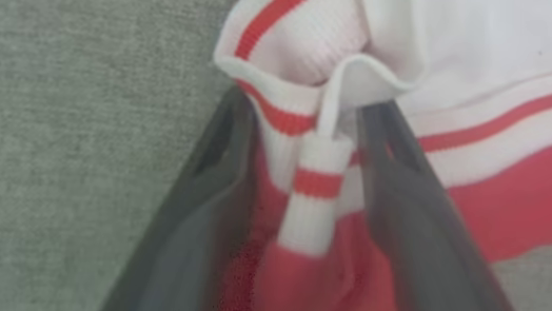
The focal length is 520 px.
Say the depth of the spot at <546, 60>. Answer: 113 mm.
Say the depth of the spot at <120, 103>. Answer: 119 mm.
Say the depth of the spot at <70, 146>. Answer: 119 mm.
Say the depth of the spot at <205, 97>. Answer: 122 mm.
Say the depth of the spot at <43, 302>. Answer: 127 mm.
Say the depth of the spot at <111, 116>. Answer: 120 mm.
